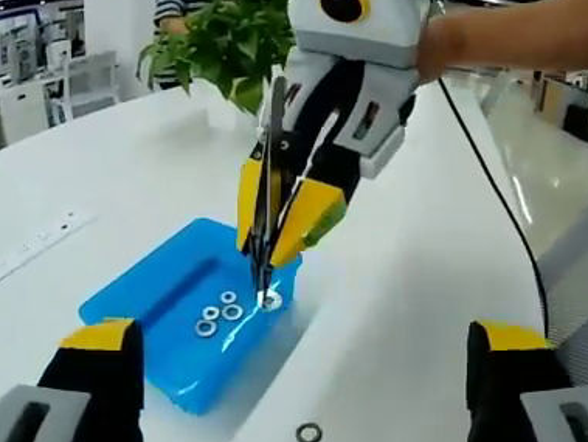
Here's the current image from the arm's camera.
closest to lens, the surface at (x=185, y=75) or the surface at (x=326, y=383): the surface at (x=326, y=383)
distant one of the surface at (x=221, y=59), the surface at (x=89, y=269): the surface at (x=221, y=59)
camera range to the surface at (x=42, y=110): 184.5 centimeters
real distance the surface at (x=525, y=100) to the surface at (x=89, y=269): 599.5 centimeters
